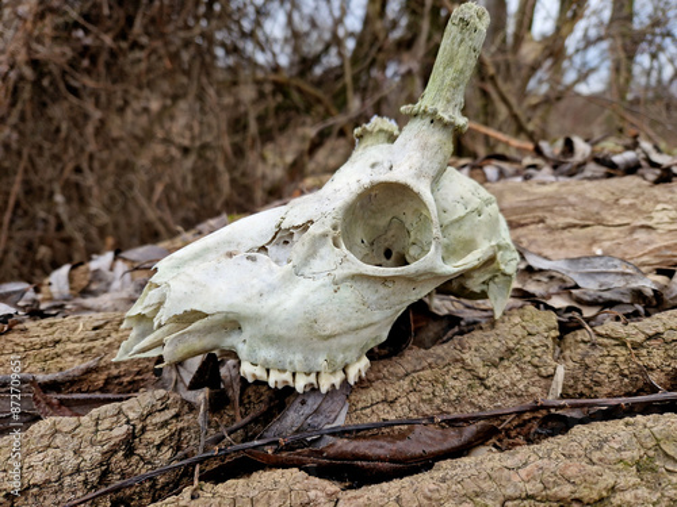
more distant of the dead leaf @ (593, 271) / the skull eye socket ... the dead leaf
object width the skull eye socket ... 0.040 m
